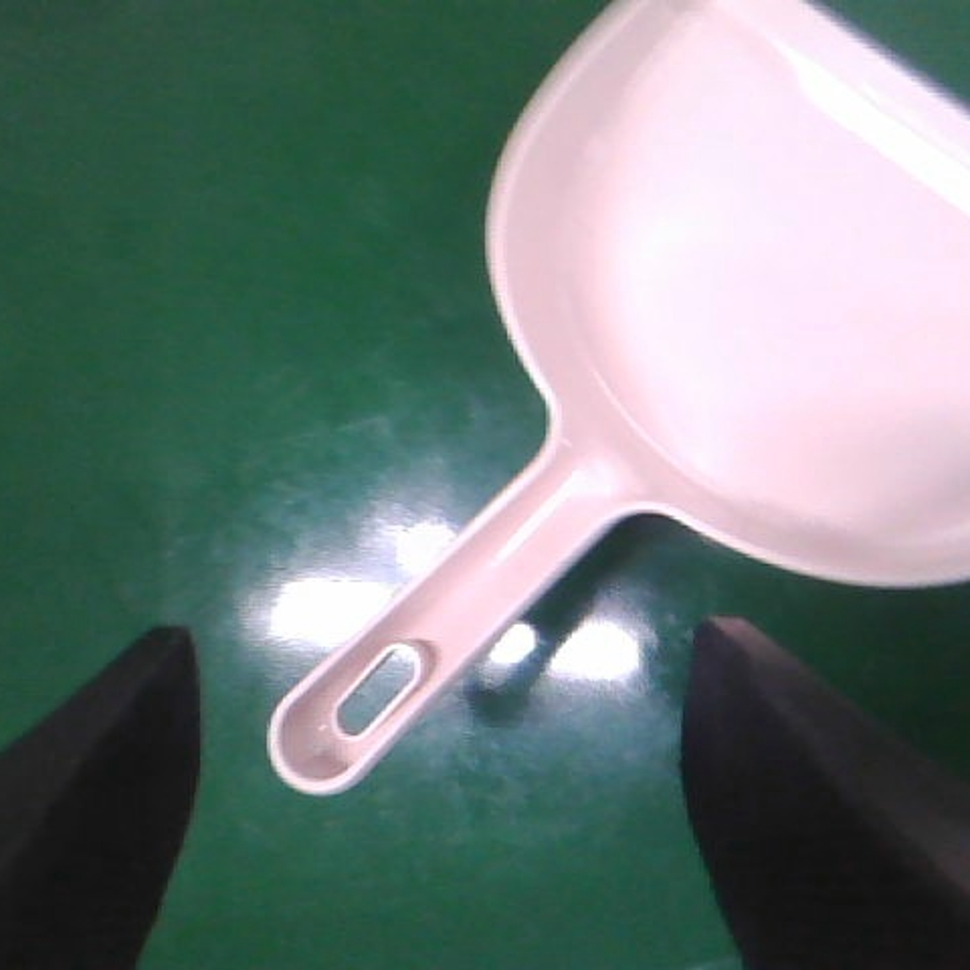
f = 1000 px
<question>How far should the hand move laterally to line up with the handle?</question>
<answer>right 3.6 centimeters</answer>
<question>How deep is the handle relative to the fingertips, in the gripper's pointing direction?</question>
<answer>15.8 centimeters</answer>
